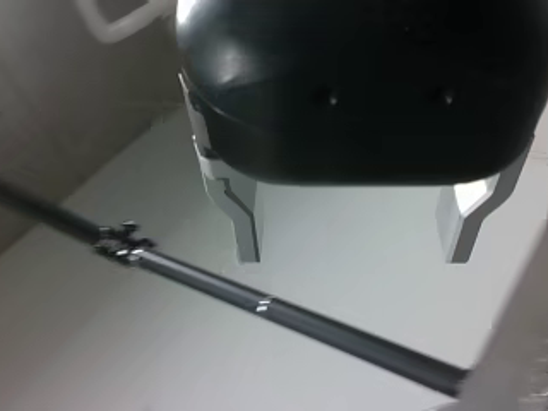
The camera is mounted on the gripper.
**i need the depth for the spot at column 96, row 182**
~245.9 centimetres.

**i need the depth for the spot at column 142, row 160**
~245.1 centimetres.

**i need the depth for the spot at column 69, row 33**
~227.4 centimetres.

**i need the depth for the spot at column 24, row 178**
~233.2 centimetres.

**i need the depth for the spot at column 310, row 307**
~147.6 centimetres.

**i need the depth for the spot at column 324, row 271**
~155.7 centimetres.

